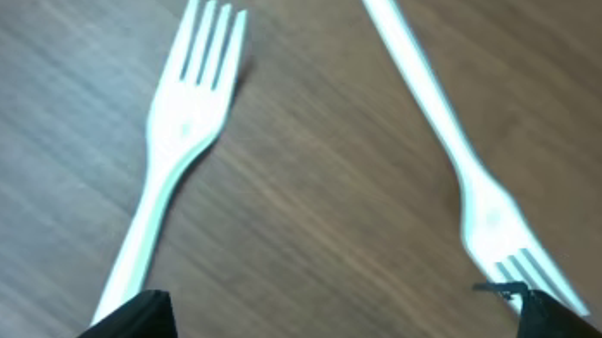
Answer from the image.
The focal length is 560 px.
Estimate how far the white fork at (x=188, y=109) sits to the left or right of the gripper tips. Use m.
0.061 meters to the left, more or less.
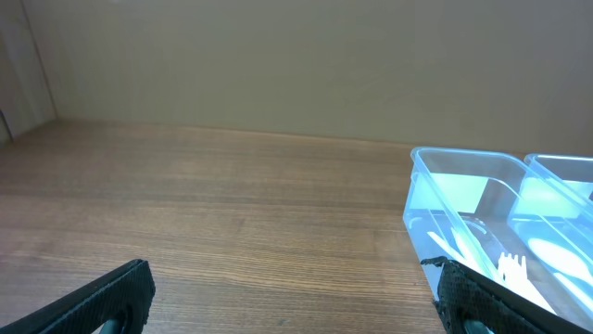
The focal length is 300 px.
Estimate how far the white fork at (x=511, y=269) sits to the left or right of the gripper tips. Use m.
0.241 meters to the right, more or less.
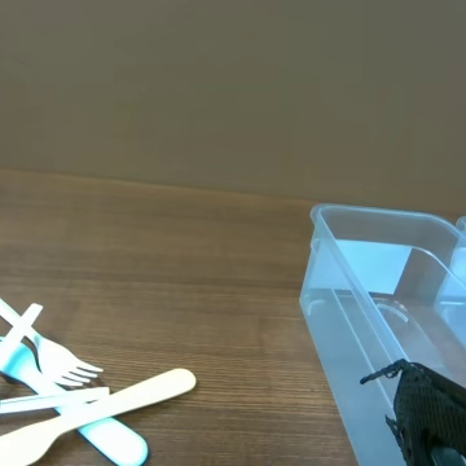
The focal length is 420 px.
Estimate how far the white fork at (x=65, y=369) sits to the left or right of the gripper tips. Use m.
0.096 meters to the left, more or less.
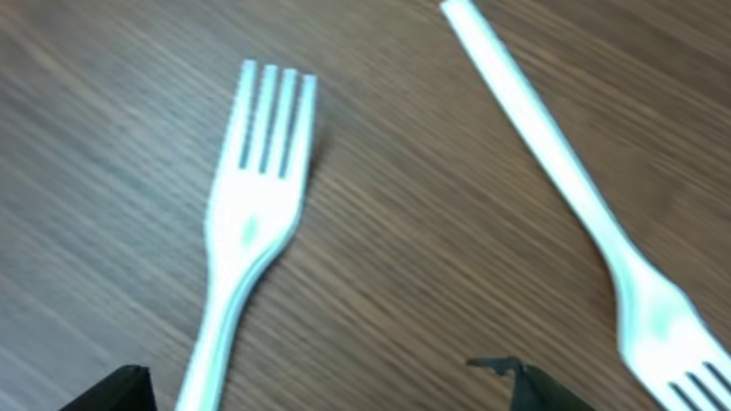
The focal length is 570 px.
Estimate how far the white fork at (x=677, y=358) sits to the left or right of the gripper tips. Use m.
0.103 meters to the right, more or less.
